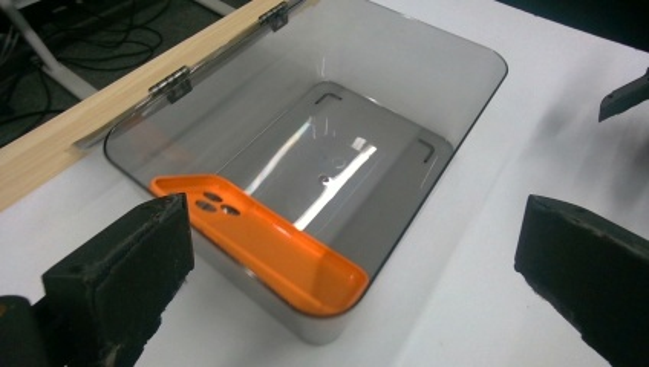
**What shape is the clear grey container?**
rectangular with rounded corners

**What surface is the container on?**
a plain white surface

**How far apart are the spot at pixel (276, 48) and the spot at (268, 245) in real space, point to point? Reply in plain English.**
The 3D distance between the spot at pixel (276, 48) and the spot at (268, 245) comes to 167 mm.

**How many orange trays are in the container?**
There is one orange tray.

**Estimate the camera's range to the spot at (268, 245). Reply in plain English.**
The distance between the camera and the spot at (268, 245) comes out to 245 mm.

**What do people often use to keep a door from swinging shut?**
a doorstop

